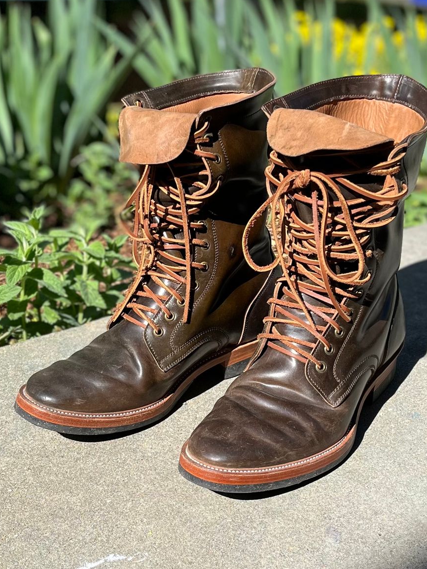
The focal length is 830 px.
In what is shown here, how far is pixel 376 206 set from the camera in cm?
127

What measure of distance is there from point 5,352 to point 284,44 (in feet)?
4.92

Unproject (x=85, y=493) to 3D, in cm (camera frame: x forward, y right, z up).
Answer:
(123, -19, -31)

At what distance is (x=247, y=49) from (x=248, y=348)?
162cm

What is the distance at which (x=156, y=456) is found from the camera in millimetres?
1304

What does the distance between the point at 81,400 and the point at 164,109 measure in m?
0.50

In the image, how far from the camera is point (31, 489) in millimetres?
1251

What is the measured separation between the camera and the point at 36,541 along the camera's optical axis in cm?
116

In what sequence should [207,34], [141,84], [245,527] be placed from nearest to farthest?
[245,527] < [207,34] < [141,84]

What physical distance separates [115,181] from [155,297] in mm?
1504

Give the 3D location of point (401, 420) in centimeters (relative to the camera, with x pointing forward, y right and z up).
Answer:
(137, 31, -22)

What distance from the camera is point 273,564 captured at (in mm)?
1091

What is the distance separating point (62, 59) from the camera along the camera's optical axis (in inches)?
103

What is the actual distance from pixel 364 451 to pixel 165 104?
0.66 meters

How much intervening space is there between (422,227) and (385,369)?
0.83m

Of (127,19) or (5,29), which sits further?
(127,19)

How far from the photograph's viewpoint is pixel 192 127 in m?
1.27

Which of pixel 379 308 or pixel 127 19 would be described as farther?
pixel 127 19

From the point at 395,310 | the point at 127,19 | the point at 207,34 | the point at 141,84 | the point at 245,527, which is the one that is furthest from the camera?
the point at 127,19

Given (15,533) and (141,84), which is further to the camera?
(141,84)

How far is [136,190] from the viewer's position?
1.41m

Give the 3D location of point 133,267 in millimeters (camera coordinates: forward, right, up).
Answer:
(1966, -188, 39)

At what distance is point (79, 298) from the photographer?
183 cm
